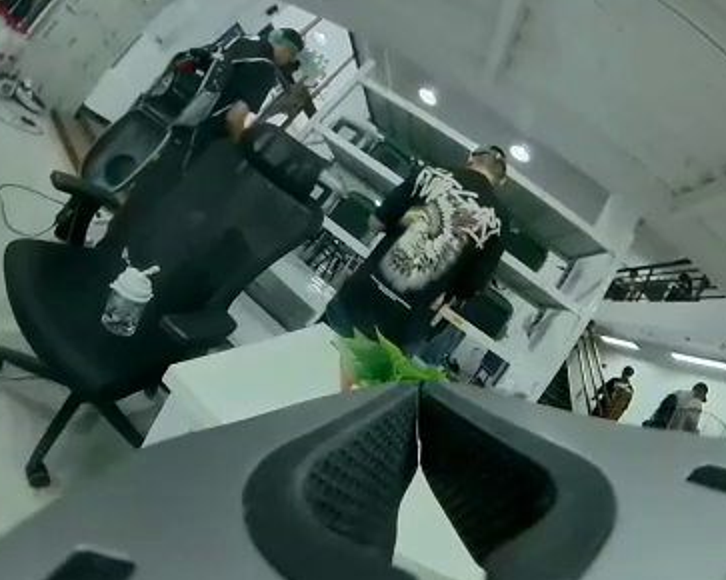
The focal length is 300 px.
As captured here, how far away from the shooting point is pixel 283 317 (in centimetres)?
247.4

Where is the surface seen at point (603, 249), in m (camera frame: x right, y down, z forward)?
(1.384, -0.191, 1.412)

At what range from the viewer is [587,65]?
131.6 cm

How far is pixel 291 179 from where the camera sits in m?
0.966

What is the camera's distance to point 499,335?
1585 mm

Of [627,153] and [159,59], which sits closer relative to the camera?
[627,153]

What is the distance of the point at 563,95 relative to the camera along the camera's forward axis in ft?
5.566

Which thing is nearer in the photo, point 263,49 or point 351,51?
point 263,49

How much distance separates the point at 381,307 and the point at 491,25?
87.39 inches

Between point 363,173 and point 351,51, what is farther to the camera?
point 351,51

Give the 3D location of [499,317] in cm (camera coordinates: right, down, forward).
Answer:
(74.4, 16.9, 158.1)

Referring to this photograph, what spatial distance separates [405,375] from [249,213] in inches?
30.97

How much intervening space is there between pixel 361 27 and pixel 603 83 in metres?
2.333

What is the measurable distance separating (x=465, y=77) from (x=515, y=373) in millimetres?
2514

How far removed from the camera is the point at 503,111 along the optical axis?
2.118 m

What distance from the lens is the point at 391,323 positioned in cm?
106.7

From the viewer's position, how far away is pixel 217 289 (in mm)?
933

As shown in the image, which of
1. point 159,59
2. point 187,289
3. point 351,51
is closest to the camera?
point 187,289

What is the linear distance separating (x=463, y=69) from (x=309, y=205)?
2.278m

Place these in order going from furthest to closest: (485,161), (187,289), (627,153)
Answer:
(627,153) → (485,161) → (187,289)

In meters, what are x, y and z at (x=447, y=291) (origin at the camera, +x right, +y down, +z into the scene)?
(0.299, 0.008, 1.063)

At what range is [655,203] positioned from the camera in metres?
1.710

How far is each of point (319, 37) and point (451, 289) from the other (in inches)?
266.75
